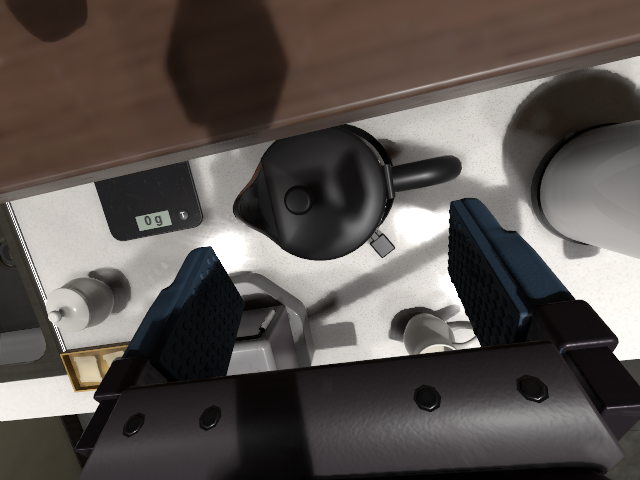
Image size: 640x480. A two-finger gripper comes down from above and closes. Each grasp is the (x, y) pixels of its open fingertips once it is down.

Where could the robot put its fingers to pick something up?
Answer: [[57, 284], [86, 332]]

